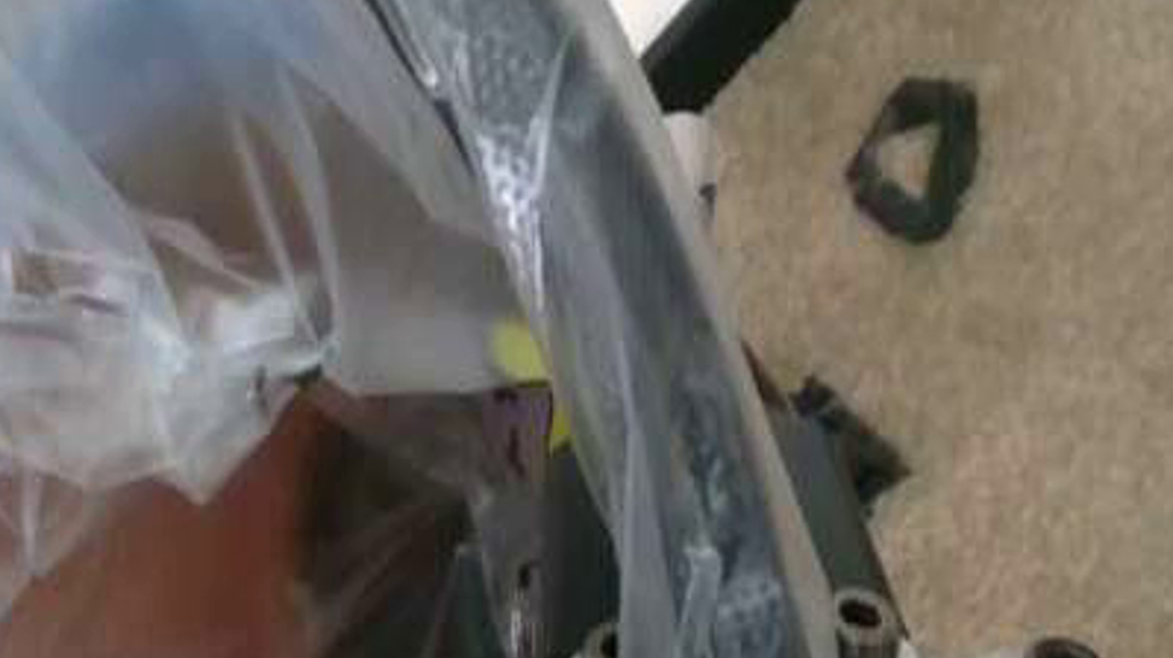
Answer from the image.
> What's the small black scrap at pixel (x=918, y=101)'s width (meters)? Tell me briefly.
Looks like 0.053 meters.
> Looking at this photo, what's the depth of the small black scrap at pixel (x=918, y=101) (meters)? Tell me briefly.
0.471 meters or so.
